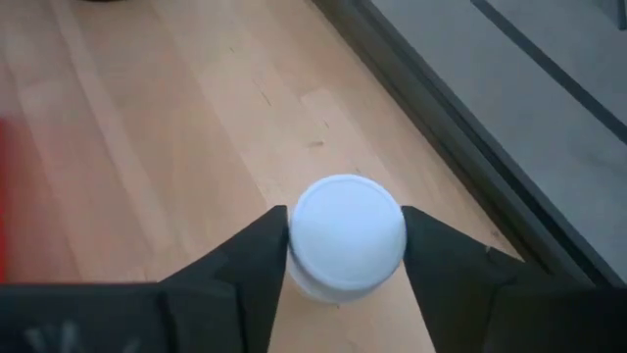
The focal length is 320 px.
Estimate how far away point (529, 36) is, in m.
1.304
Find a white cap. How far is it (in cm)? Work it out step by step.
Pixel: (347, 222)
Opposite edges: (290, 235), (406, 241)
Size in the image = √((406 − 290)² + (241 − 235)²) = 116 px
Actual size ≈ 3.4 cm
Distance = focal length × actual size / size in the image = 320 × 3.4 / 116 = 9.4 cm
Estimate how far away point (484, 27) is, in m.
1.297
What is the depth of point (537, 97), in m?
1.174
